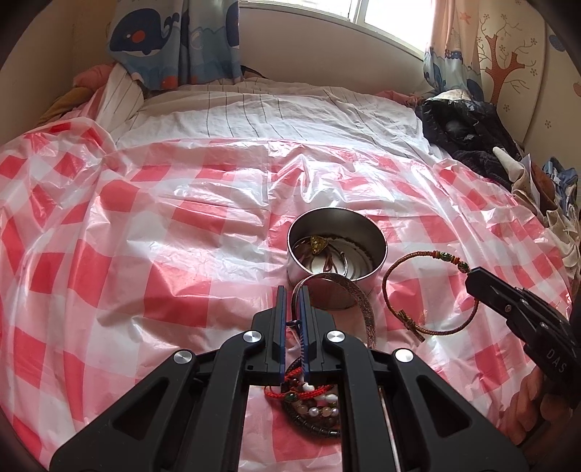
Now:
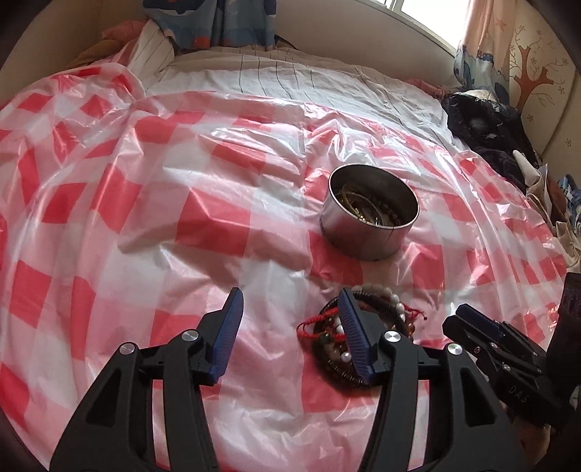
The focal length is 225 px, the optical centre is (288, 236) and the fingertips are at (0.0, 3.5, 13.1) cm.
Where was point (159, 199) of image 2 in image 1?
[127, 274]
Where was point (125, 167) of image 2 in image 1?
[94, 241]
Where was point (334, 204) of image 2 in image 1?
[293, 261]
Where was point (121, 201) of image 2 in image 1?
[94, 276]
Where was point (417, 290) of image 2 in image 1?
[392, 332]
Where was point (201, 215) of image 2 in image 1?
[163, 292]
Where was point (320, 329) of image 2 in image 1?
[287, 388]
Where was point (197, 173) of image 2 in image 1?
[159, 243]
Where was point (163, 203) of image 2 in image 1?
[130, 277]
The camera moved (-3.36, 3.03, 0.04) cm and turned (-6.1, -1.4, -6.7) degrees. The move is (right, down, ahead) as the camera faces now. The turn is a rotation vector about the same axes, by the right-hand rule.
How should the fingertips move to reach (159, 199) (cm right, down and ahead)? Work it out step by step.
Match in image 1: (127, 274)
Lens distortion: too large to triangulate
Depth by eye ≈ 16.4 cm
Right of the camera ≈ -10.8 cm
Down from the camera ≈ -3.1 cm
Offset = (right, down, depth) − fingertips = (-10.8, -3.1, 16.4) − (0.0, 3.5, 13.1) = (-10.8, -6.6, 3.3) cm
Between the fingers? no
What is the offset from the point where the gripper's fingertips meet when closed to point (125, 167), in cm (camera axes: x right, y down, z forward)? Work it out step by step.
Match in image 1: (94, 241)
Lens distortion: too large to triangulate
Depth by eye ≈ 16.7 cm
Right of the camera ≈ -15.8 cm
Down from the camera ≈ -6.7 cm
Offset = (right, down, depth) − fingertips = (-15.8, -6.7, 16.7) − (0.0, 3.5, 13.1) = (-15.8, -10.2, 3.6) cm
Between the fingers? no
